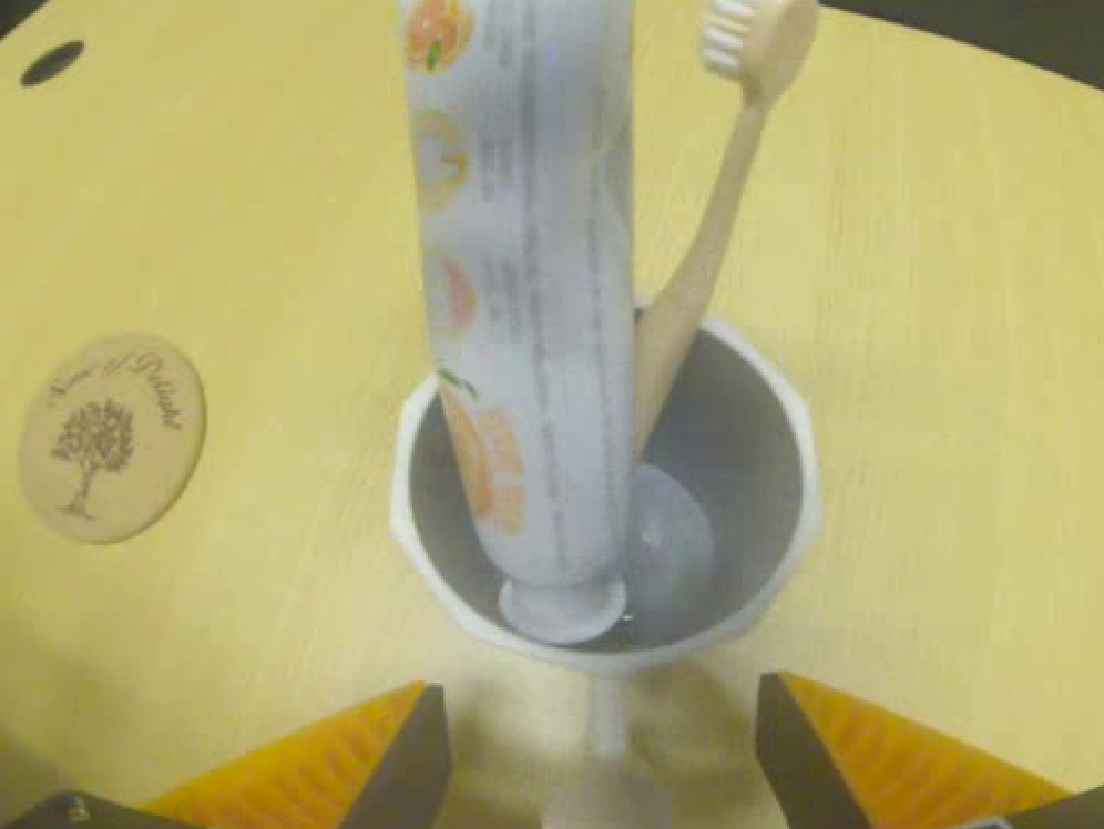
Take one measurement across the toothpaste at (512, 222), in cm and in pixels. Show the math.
Physical span ≈ 3.2 cm
Edges: (419, 221), (630, 225)
Span in the image = √((630 - 419)² + (225 - 221)²) = 211 px
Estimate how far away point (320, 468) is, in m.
0.227
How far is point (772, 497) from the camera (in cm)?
13.8
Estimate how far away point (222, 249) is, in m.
0.271
